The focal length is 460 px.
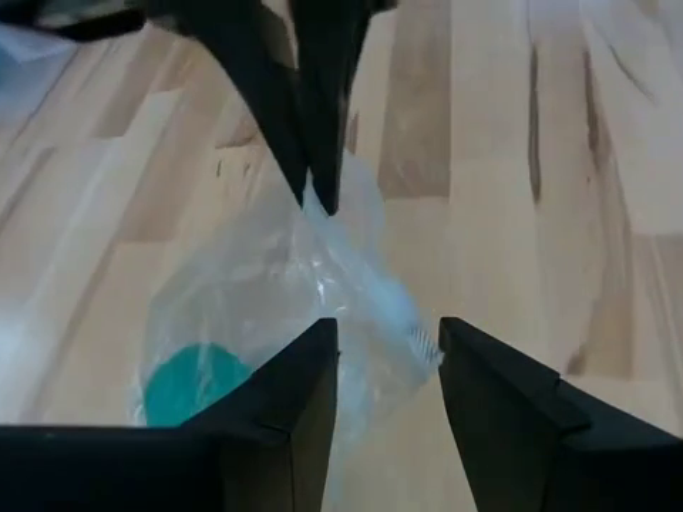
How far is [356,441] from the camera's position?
0.21 meters

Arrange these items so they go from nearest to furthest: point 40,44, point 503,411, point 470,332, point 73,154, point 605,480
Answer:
point 605,480 → point 503,411 → point 470,332 → point 73,154 → point 40,44

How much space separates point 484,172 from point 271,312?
14.8 centimetres

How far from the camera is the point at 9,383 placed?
0.885ft

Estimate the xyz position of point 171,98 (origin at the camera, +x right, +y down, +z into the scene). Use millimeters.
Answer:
(-149, -138, 400)

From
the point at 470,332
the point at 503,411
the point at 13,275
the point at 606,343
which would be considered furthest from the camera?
the point at 13,275

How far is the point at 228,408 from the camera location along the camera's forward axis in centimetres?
6.4

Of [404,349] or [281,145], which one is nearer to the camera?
[281,145]

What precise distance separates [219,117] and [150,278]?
0.487 ft

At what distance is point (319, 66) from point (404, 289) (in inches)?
5.31

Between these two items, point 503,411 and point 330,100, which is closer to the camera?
point 503,411

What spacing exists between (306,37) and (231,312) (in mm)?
168

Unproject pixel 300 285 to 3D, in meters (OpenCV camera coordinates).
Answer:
(-0.023, 0.016, 0.259)

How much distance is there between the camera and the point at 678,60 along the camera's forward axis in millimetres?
284

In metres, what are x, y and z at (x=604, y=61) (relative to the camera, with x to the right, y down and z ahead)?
(0.169, -0.125, 0.299)

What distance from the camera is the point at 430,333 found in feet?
0.74

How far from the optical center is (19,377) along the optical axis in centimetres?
27.1

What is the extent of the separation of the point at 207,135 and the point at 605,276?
0.944 feet

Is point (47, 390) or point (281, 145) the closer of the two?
point (281, 145)

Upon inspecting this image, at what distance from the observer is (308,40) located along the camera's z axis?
0.13m

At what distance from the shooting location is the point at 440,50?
347 mm

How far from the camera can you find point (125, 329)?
0.27 metres

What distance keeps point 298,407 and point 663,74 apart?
0.32 m
